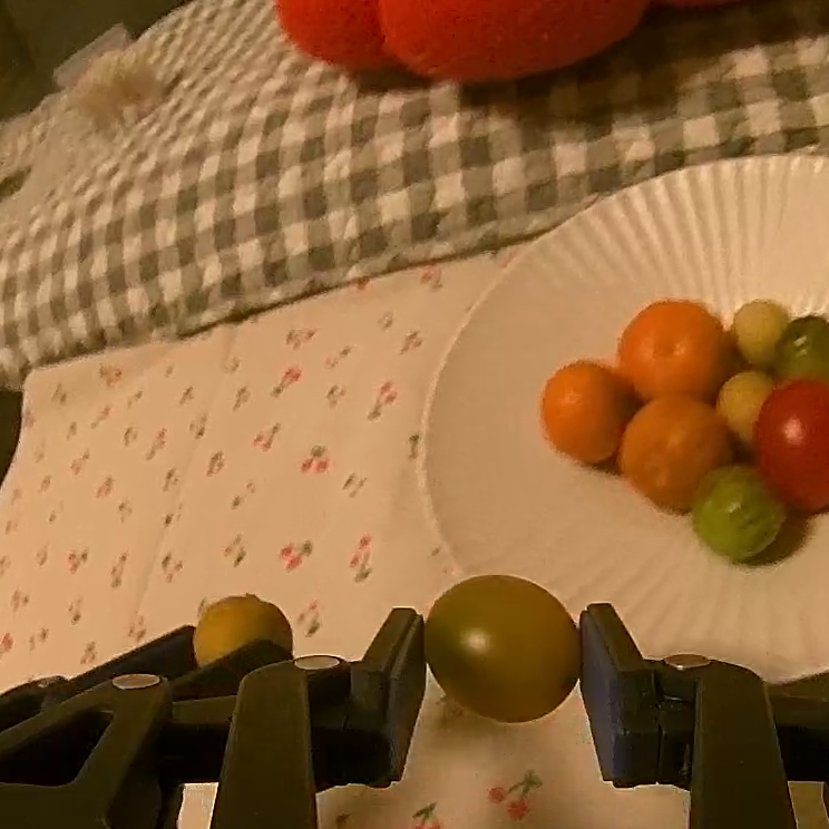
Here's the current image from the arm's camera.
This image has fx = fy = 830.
Query: To pick up the green tomato near (x=737, y=514), how wide is it across? I need it in mm.
Result: 25
Query: I want the one farther from the camera, the grey checked blanket near (x=279, y=177) or the red tomato near (x=811, y=438).
Result: grey checked blanket
Query: what is distance of the green tomato near (x=737, y=514) to the camera
I need it in mm.
Result: 230
